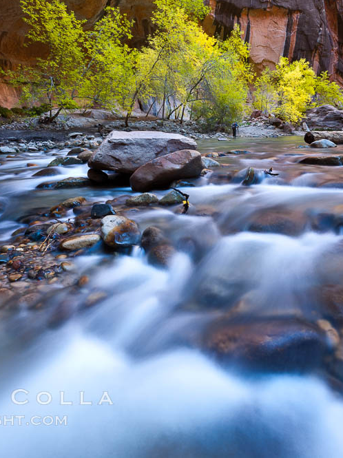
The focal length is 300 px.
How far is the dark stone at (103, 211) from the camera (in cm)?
259.7
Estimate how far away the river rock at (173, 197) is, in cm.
294.1
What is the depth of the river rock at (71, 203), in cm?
290.8
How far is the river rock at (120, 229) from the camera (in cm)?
214.7
